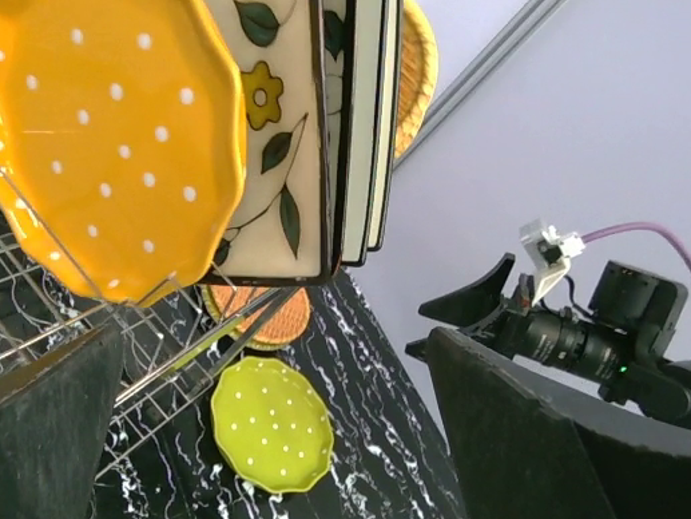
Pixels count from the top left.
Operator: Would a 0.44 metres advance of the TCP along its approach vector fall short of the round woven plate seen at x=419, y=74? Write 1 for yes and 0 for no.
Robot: 0
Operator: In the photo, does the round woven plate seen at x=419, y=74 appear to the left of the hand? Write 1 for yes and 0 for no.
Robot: 0
